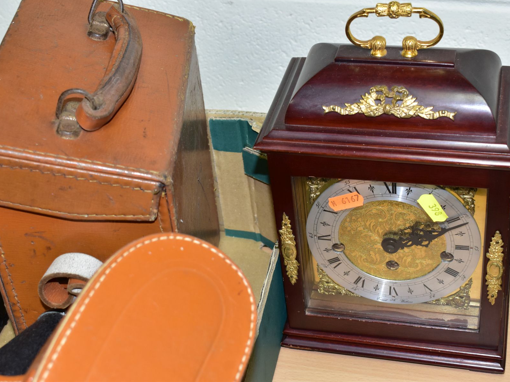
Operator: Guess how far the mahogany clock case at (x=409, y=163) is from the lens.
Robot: 0.752 metres.
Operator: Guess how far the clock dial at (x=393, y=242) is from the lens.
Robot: 0.816 metres.
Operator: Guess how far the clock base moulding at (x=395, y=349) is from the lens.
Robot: 0.887 metres.
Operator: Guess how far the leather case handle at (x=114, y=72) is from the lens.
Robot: 0.729 metres.
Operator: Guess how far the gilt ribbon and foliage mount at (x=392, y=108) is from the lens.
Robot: 0.743 metres.
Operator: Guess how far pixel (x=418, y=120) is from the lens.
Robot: 0.742 metres.
